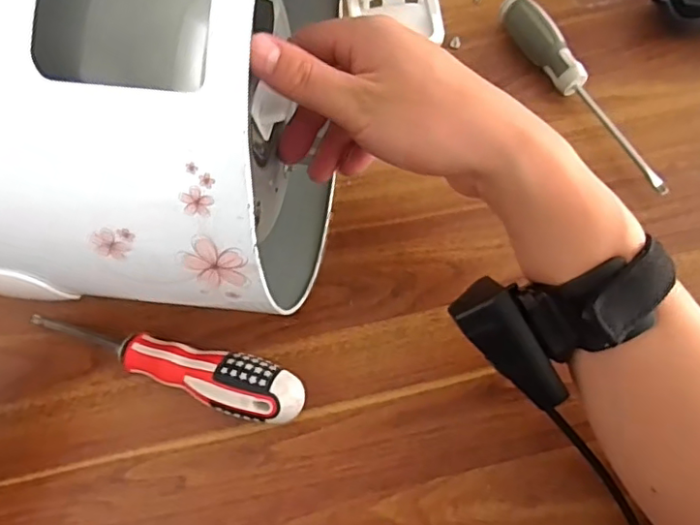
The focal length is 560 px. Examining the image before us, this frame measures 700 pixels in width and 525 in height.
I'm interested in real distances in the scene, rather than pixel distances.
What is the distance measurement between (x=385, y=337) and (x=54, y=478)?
219mm

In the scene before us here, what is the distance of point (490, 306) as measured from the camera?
0.885ft

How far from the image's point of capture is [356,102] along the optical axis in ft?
0.85

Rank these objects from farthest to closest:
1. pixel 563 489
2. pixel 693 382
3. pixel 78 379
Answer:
pixel 78 379 → pixel 563 489 → pixel 693 382

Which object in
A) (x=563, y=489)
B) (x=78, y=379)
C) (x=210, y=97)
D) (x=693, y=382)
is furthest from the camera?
(x=78, y=379)

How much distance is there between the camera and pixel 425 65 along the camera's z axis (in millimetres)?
254

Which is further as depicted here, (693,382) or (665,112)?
(665,112)

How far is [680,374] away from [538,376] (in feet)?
0.21

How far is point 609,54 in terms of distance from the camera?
43.3 centimetres

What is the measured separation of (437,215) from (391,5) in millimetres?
180

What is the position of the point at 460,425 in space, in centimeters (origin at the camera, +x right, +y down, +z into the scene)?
(6.8, 10.1, 34.3)

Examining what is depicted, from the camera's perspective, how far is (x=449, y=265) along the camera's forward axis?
378 millimetres

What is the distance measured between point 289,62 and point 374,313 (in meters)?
0.17

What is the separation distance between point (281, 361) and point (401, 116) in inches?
7.24

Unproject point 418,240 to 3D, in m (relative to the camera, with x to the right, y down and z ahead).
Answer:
(0.048, -0.015, 0.385)

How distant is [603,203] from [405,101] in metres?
0.10

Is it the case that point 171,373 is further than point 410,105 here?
Yes

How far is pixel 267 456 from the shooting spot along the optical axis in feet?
1.14

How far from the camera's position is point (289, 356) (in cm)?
36.6

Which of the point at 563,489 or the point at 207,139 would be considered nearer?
the point at 207,139

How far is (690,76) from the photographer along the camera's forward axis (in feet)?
1.38

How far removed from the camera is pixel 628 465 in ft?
0.88

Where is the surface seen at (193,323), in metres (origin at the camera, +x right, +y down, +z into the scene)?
(-0.103, 0.040, 0.382)
